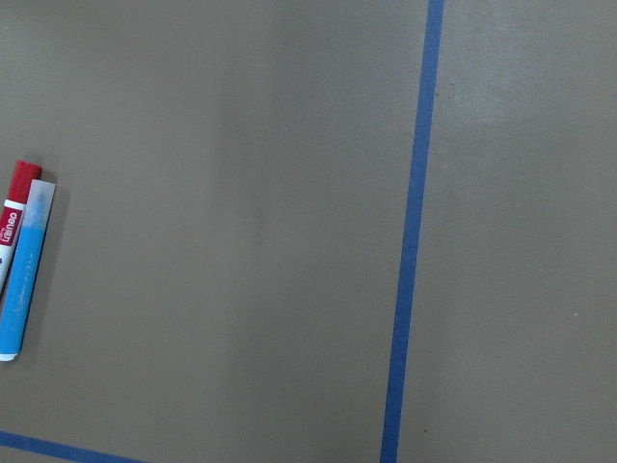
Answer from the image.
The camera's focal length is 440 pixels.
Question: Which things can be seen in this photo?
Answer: A red and white marker, a light blue pen-like item and blue lines on a grey-brown surface can be seen.

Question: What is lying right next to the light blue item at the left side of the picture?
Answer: A red and white marker is lying right next to it.

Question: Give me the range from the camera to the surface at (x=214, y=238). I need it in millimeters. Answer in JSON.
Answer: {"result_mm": 314}

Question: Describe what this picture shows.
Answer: A red and white marker and a light blue pen-like item lie side by side at the left of a plain grey-brown surface marked with dark blue lines.

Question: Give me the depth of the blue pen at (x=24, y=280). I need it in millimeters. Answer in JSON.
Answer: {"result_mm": 324}

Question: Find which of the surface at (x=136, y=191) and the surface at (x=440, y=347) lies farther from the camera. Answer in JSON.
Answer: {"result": "surface at (x=136, y=191)"}

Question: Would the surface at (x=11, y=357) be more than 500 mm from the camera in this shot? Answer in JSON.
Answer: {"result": false}

